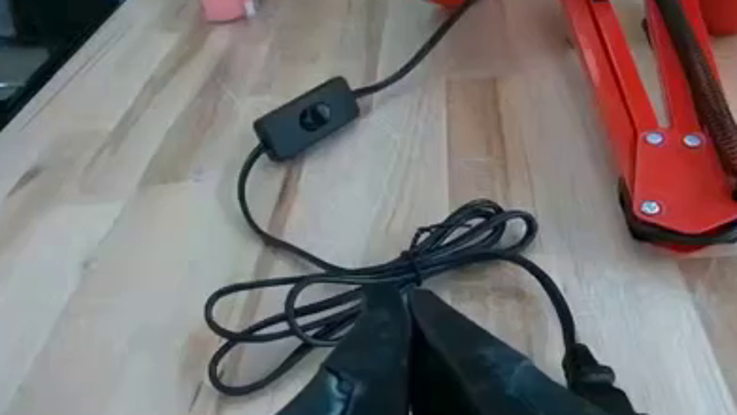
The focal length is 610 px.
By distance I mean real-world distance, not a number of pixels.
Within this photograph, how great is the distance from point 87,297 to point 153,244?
4.1 centimetres

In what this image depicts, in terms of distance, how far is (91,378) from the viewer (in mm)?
247

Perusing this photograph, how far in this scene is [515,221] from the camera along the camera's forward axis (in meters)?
0.276

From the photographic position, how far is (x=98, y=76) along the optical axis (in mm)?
479

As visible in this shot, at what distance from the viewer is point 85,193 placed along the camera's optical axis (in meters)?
0.352

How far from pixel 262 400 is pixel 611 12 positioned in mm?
257

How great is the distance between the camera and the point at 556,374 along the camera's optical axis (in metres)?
0.215

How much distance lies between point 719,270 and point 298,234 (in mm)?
177

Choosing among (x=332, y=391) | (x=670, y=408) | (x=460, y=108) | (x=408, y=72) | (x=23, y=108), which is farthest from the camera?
(x=23, y=108)

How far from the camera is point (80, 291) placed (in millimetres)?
288

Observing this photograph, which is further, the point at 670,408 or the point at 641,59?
the point at 641,59

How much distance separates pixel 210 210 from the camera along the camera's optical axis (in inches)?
12.56

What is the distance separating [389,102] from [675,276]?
0.632 ft

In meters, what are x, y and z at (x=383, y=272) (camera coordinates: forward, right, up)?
(0.257, 0.006, -0.027)

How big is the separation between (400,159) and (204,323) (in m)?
0.133

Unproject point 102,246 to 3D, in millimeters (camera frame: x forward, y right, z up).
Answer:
(312, -138, -20)

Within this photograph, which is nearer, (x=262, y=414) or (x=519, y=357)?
(x=519, y=357)

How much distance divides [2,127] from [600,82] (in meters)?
0.408

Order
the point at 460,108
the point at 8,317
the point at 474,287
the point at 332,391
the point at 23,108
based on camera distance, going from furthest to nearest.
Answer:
the point at 23,108 > the point at 460,108 > the point at 8,317 > the point at 474,287 > the point at 332,391

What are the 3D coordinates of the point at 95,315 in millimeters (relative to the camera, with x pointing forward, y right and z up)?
(273, -125, -49)

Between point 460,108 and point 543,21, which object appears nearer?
point 460,108

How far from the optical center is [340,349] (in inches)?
3.10

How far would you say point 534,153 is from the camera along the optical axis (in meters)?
0.310
